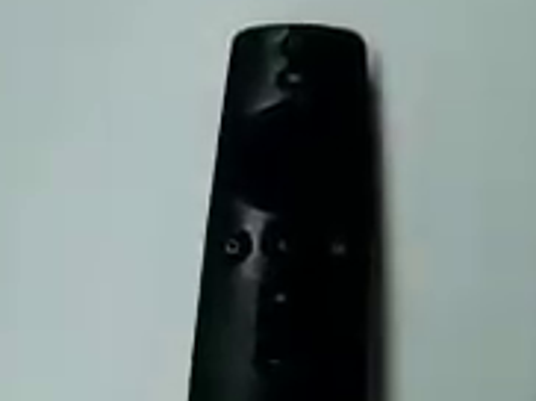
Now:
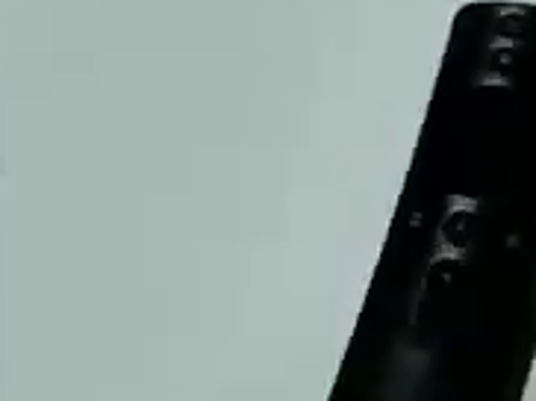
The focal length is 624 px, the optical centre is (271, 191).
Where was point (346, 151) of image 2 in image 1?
out of view
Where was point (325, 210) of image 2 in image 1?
out of view
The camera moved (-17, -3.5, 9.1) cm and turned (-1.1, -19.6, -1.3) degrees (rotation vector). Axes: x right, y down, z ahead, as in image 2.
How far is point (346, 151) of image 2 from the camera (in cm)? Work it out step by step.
In image 1: out of view, so can't triangulate
Estimated depth ≈ 18.1 cm
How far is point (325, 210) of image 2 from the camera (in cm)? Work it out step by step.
In image 1: out of view, so can't triangulate
Estimated depth ≈ 17.6 cm
